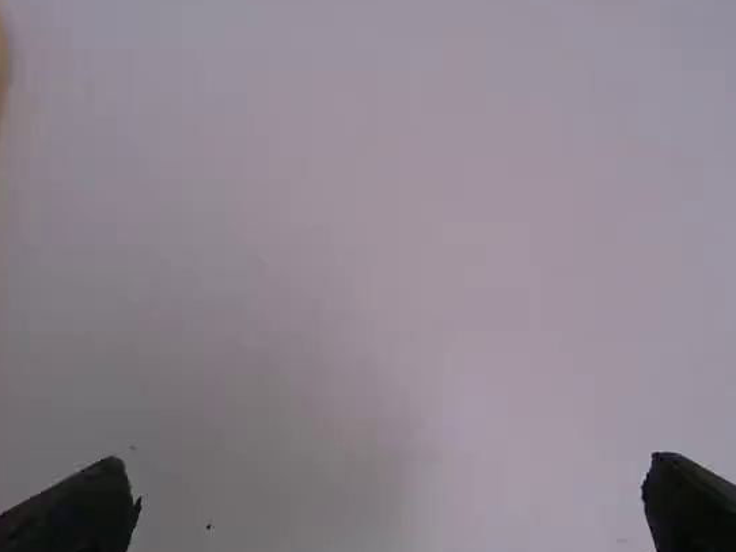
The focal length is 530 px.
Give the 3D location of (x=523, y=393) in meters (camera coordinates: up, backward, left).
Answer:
(-0.045, -0.196, -0.059)

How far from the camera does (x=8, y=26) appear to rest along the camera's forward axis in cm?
19.7

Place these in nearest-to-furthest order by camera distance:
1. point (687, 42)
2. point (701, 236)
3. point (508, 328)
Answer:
point (508, 328) < point (701, 236) < point (687, 42)

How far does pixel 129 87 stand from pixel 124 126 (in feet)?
0.052

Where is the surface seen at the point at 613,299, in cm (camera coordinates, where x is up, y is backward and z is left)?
(-0.9, -21.1, -10.0)

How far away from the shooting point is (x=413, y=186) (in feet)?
0.683

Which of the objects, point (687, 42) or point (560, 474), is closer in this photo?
point (560, 474)

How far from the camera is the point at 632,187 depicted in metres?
0.224

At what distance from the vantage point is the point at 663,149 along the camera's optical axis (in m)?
0.231

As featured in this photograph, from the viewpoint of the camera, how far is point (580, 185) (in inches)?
8.66

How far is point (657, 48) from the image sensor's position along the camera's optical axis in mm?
243

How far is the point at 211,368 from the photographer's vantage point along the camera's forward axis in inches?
7.15

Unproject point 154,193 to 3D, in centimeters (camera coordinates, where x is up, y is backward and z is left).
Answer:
(2.9, -19.2, 7.6)

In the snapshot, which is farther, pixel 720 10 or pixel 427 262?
pixel 720 10

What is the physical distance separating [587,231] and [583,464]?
0.304 ft

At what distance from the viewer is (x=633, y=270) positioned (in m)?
0.215

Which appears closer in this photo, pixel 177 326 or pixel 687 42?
pixel 177 326

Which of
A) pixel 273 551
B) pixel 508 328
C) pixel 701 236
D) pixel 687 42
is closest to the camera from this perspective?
pixel 273 551

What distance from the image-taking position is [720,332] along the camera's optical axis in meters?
0.215

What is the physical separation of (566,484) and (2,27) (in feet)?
0.849

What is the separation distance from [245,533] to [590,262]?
0.164 m

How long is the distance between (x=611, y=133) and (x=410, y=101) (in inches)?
3.55

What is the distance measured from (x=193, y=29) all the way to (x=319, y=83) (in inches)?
2.05
